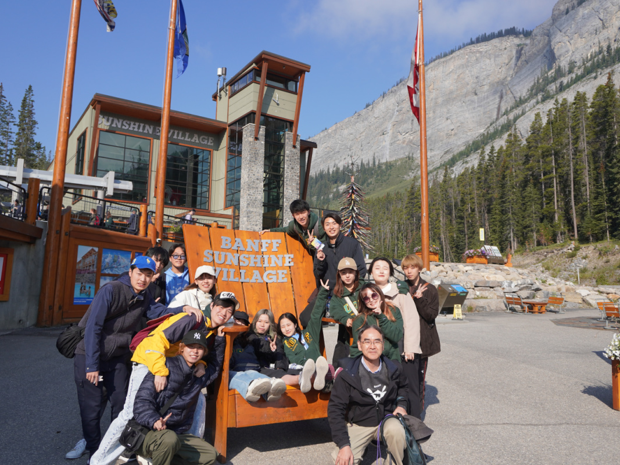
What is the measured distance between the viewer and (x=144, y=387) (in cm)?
299

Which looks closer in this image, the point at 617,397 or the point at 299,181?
the point at 617,397

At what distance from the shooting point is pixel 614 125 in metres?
50.0

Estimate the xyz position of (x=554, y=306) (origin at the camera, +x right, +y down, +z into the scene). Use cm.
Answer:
(1097, 332, 1842)

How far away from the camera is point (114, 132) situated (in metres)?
23.4

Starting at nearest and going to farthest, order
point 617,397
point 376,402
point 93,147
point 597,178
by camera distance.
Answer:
point 376,402 < point 617,397 < point 93,147 < point 597,178

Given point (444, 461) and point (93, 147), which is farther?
point (93, 147)

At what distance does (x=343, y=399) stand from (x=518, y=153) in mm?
72315

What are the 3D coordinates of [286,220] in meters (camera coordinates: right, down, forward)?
(-1.39, -0.70, 24.61)

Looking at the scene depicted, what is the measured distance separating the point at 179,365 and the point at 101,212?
12704 millimetres

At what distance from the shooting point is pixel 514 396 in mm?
5454

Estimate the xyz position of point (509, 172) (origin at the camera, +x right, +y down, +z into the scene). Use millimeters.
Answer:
(30667, -9245, 63364)

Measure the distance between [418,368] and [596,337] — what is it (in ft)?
29.3

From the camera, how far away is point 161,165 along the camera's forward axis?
14.3m

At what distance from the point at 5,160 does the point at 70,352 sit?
2815 inches

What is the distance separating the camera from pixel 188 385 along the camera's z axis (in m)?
3.20

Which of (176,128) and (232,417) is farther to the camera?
(176,128)

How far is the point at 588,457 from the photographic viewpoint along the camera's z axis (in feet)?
11.5

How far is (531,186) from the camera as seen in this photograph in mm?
57323

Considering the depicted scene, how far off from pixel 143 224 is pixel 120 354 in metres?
12.5

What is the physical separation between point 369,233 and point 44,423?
14797 millimetres

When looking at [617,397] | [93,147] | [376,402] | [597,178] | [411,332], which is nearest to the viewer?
[376,402]

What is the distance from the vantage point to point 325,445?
388cm
